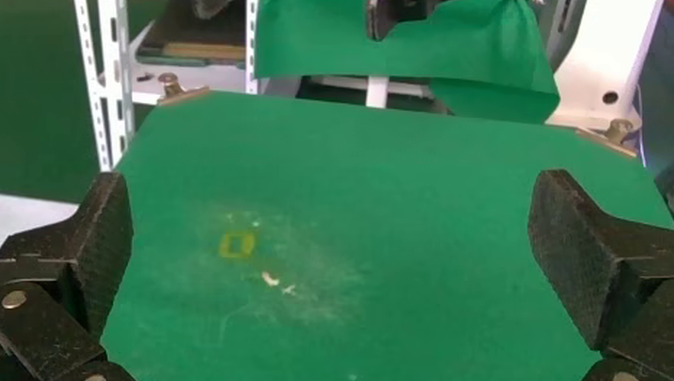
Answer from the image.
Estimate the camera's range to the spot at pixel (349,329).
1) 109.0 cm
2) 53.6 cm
2
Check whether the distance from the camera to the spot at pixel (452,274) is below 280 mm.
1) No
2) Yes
1
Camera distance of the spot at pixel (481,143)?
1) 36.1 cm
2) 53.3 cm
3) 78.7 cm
3
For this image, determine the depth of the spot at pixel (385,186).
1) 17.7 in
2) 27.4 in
2
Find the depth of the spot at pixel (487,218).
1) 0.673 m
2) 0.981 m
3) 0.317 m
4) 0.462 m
1
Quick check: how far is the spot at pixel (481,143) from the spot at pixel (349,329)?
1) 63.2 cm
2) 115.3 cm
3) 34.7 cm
3
